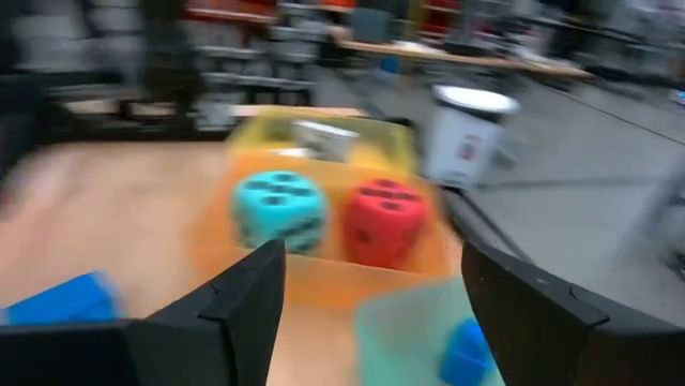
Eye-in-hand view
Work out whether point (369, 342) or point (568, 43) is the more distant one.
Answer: point (568, 43)
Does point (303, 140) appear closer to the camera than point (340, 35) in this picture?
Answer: yes
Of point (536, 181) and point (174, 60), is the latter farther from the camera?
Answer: no
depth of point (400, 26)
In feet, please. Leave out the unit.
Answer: 7.4
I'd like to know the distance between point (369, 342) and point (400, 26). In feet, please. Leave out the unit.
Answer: 7.8
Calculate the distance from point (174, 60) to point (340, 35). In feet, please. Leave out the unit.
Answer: 6.2
